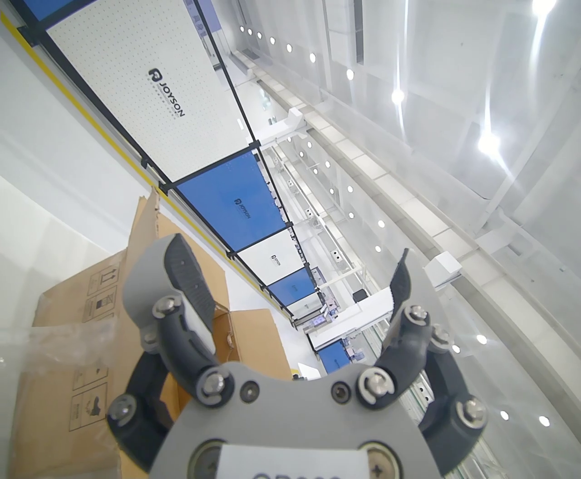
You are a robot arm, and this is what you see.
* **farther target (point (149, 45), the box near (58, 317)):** point (149, 45)
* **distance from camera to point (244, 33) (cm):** 752.2
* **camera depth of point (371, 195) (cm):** 633.4
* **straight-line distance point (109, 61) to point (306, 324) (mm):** 6308
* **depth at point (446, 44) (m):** 3.373
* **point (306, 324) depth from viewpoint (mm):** 6232
